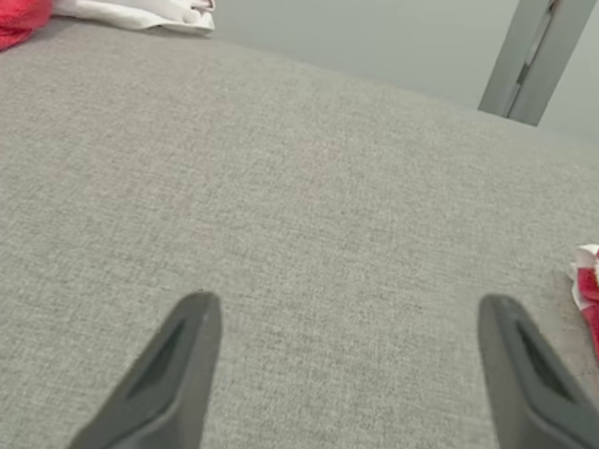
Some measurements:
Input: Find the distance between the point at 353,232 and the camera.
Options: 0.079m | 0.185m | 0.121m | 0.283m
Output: 0.283m
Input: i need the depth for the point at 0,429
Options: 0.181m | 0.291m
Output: 0.181m
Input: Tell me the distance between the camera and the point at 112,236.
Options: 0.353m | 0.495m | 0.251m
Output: 0.251m
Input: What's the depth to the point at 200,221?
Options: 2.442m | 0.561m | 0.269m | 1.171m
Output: 0.269m
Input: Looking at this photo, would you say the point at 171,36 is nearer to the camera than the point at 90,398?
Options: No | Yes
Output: No
